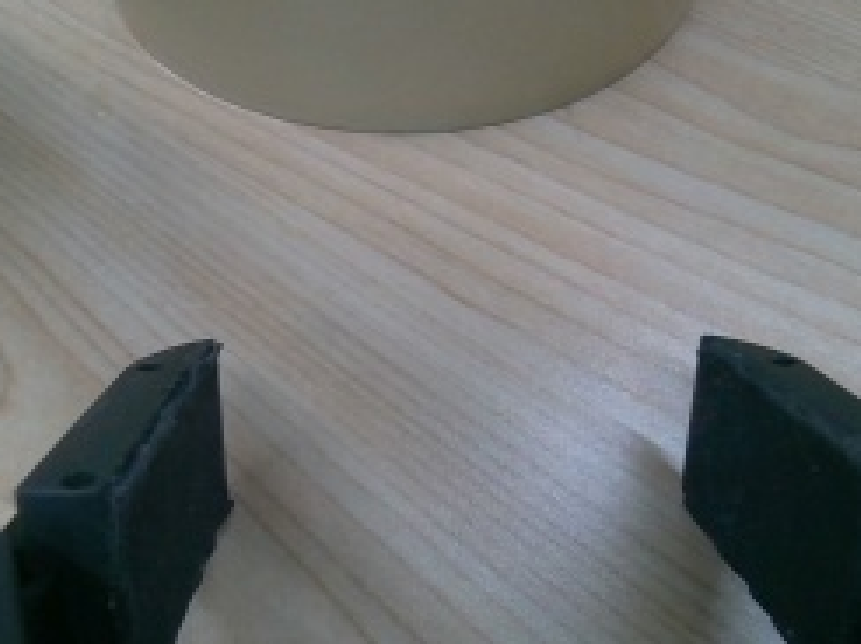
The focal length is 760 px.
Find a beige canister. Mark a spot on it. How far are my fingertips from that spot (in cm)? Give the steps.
Where the fingertips would meet: at (454, 380), depth ~ 11.2 cm
Beige canister: at (355, 22), depth ~ 12.0 cm
Ahead = object depth - fingertip depth = 12.0 - 11.2 = 0.8 cm
Right of the fingertips ~ -1.5 cm
Down from the fingertips ~ -5.6 cm
Straight-line distance = sqrt(ahead**2 + right**2 + down**2) = sqrt(0.8**2 + (-1.5)**2 + (-5.6)**2) = 5.9 cm
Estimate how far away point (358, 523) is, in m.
0.104
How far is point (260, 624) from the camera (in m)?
0.097
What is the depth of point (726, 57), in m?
0.150
